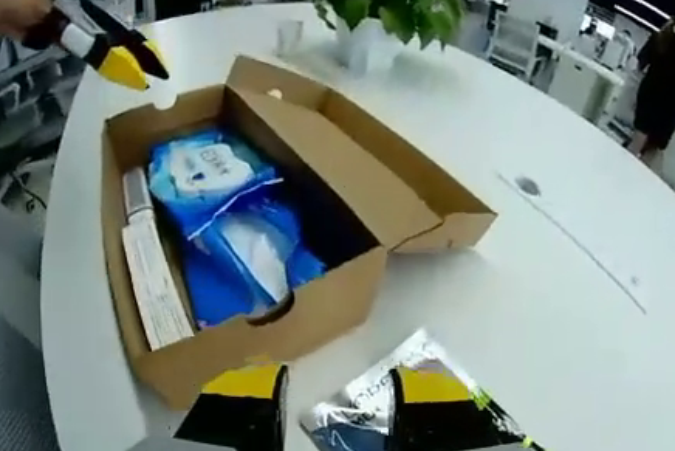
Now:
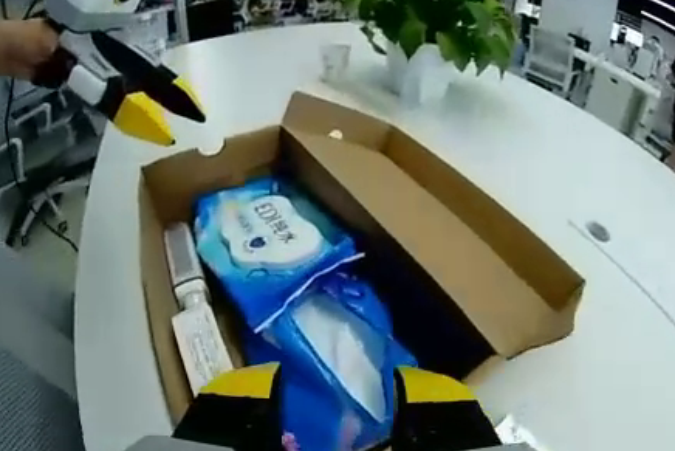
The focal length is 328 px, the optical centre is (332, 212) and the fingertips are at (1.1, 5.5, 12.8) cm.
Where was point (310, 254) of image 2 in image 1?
[239, 182]
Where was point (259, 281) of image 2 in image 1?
[196, 203]
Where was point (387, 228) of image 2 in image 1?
[310, 165]
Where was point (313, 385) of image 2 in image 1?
[231, 281]
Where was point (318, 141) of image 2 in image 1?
[259, 99]
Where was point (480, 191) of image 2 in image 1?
[400, 138]
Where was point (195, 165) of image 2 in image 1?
[151, 117]
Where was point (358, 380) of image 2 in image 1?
[268, 275]
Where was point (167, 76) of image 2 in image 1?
[140, 39]
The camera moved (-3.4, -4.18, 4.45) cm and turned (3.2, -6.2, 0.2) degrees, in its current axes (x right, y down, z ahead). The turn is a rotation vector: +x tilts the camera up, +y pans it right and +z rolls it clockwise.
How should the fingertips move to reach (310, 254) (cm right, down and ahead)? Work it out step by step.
Same point in image 1: (239, 182)
Lens distortion: small
Corrected for the turn = (239, 182) rotated by (-3.2, 6.2, -0.2) degrees = (277, 201)
Disparity in y = 201 − 254 = -53 px
Pixels from centre = 201 − 212 = -11 px
Depth = (focal length × move down − pixels from centre × move ahead) ÷ disparity = (328 × (-4.18) − (-11) × 4.45) ÷ (-53) = (-1371.04 − (-48.95)) ÷ (-53) = -1322.09 ÷ (-53) = 24.9 cm
Right of the camera = (x − centre x) × depth ÷ focal length = (310 − 332) × 24.9 ÷ 328 = -1.7 cm
Down from the camera = (y − centre y) × depth ÷ focal length = (254 − 212) × 24.9 ÷ 328 = 3.2 cm
From the fingertips = (right, down, depth) − fingertips = (-1.7, 3.2, 24.9) − (1.1, 5.5, 12.8) = (-2.8, -2.3, 12.1) cm
Is that point where the fingertips would close? no
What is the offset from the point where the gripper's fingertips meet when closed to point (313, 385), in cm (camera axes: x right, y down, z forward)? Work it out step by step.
Same point in image 1: (231, 281)
Lens distortion: too large to triangulate
Depth by eye ≈ 16.9 cm
Right of the camera ≈ -1.1 cm
Down from the camera ≈ 9.8 cm
From the fingertips = (right, down, depth) − fingertips = (-1.1, 9.8, 16.9) − (1.1, 5.5, 12.8) = (-2.2, 4.3, 4.1) cm
Is that point where the fingertips would close? no
